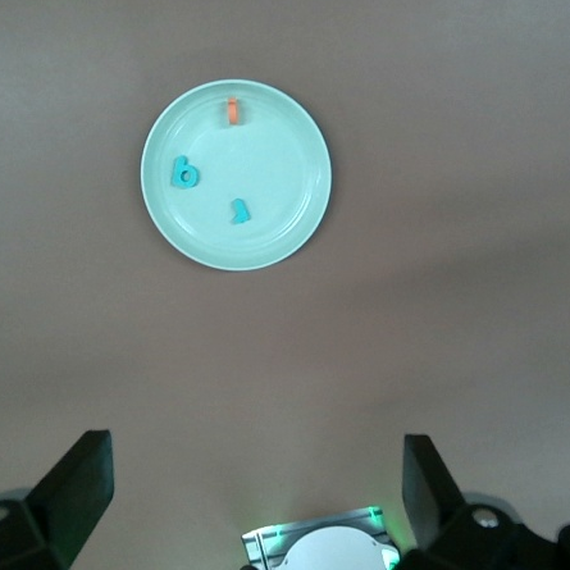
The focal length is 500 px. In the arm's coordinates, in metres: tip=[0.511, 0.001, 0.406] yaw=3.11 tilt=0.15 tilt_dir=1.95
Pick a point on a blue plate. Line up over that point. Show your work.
Blue plate: pixel (236, 192)
Going straight down, the gripper lands at: (259, 227)
Error right in the picture ≈ -0.024 m
Error up in the picture ≈ 0.039 m
Picture right, in the arm's axes = (cos(yaw), sin(yaw)) = (cos(3.11), sin(3.11)) = (-1.000, 0.032)
Picture up, in the arm's axes = (-sin(yaw), cos(yaw)) = (-0.032, -1.000)
Move = error right · picture right + error up · picture up = -0.024 · (-1.000, 0.032) + 0.039 · (-0.032, -1.000) = (0.023, -0.040) m
Target = tip + move = (0.511, 0.001) + (0.023, -0.040) = (0.534, -0.039) m
Distance to move = √(0.023² + (-0.040)²) = 0.046 m
Lined up before moving (within 0.02 m)? 0.046 ≥ 0.02, so no
